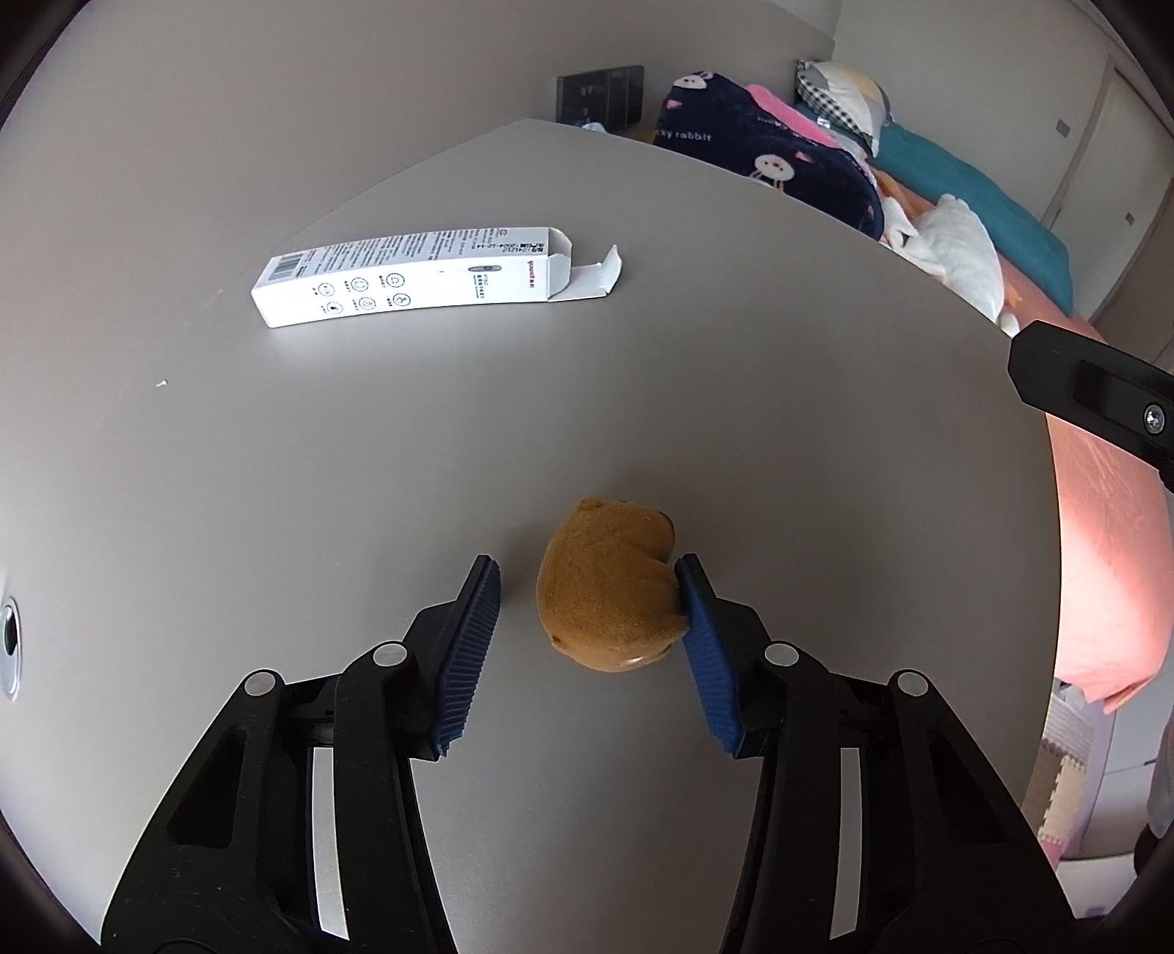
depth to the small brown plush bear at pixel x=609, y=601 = 0.102 m
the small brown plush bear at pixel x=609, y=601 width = 0.034 m
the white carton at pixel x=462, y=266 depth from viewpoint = 0.162 m
